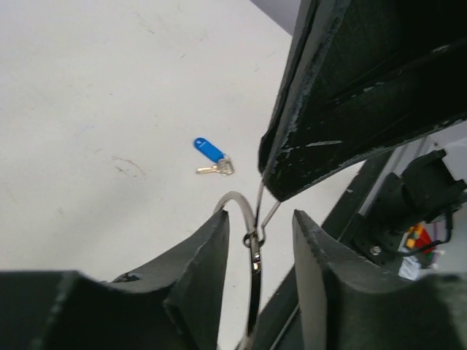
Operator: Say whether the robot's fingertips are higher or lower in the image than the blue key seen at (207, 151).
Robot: lower
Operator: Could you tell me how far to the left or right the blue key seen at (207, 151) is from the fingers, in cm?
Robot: left 8.0
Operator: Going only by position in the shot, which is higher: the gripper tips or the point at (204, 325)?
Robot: the gripper tips
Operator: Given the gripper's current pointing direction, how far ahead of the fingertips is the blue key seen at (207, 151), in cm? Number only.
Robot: 22.7
